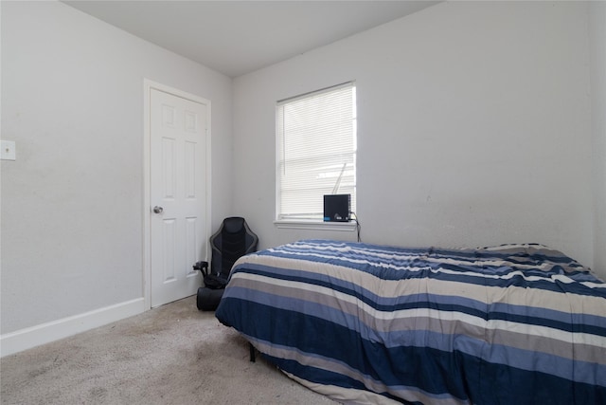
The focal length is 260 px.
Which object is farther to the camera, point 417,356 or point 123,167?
point 123,167

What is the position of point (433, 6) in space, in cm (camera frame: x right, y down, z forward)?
(108, -163, 216)

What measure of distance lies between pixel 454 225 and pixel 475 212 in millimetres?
173

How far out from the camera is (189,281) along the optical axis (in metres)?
2.94

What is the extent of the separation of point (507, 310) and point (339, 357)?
78cm

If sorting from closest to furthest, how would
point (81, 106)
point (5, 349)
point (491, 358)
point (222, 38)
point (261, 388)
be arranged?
1. point (491, 358)
2. point (261, 388)
3. point (5, 349)
4. point (81, 106)
5. point (222, 38)

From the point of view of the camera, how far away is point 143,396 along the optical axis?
1.36m

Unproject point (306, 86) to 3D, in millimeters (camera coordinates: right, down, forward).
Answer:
(36, -1264, 2848)

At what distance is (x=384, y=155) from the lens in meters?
2.39

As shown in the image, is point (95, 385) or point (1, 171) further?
point (1, 171)

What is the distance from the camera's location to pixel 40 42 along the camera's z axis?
6.41 ft

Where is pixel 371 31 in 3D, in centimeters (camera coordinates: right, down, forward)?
(65, -161, 245)

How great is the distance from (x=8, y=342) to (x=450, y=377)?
2.71 meters

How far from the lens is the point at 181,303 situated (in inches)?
106

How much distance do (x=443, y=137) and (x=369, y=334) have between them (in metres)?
1.69

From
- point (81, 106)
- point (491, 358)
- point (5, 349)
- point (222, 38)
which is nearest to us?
point (491, 358)

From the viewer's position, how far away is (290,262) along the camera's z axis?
5.30 feet

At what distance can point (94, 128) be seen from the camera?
223cm

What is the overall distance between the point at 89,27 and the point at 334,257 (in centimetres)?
278

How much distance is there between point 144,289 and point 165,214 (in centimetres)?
75

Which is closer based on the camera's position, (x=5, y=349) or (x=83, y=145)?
(x=5, y=349)

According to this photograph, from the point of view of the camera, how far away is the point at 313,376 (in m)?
1.38

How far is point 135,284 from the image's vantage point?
8.16 ft
